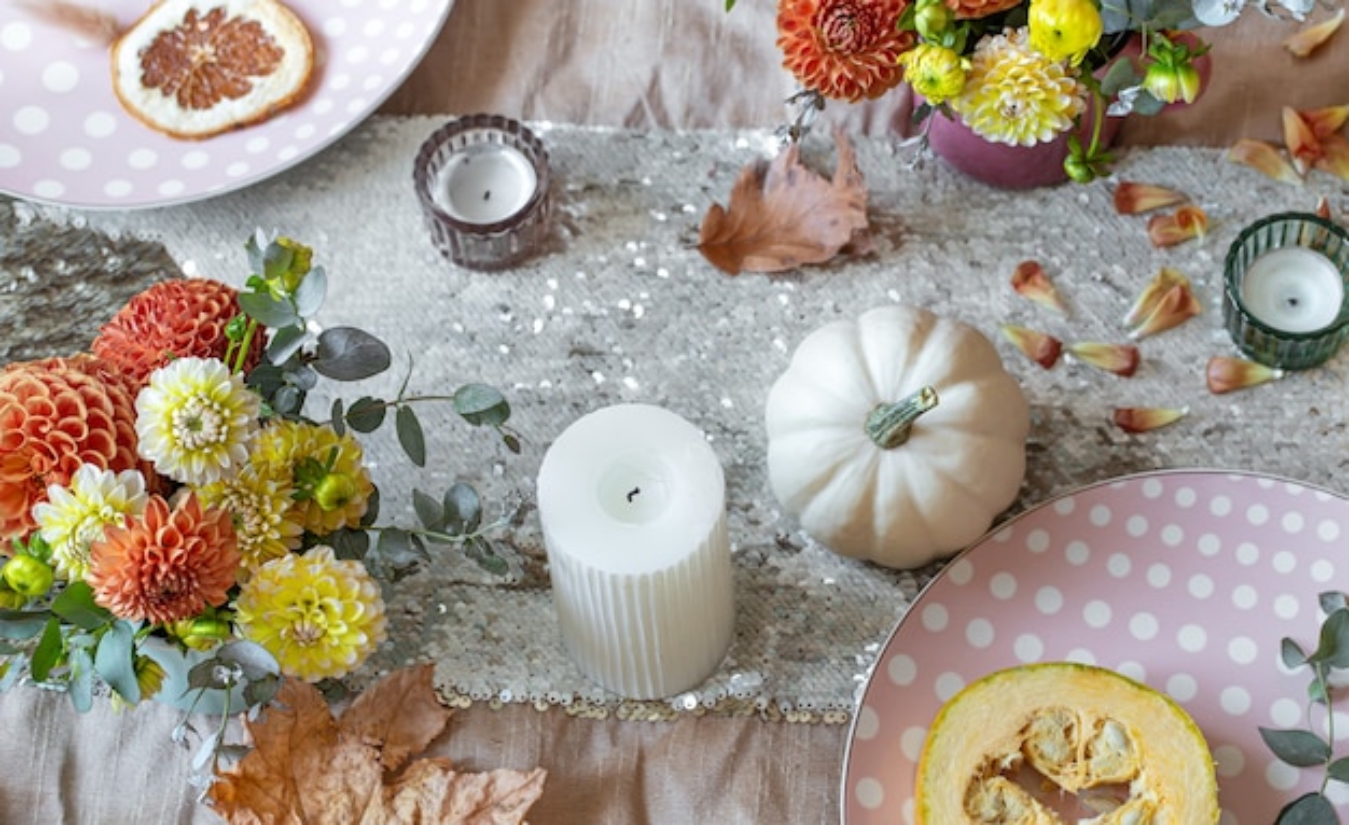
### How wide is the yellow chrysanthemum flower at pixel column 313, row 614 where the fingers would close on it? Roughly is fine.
2 in

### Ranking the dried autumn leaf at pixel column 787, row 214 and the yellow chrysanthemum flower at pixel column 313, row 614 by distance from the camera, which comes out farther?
the dried autumn leaf

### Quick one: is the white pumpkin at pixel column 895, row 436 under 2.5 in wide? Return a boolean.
false

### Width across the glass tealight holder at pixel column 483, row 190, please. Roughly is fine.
2 in

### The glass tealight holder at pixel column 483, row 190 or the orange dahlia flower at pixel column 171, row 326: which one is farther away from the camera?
the glass tealight holder

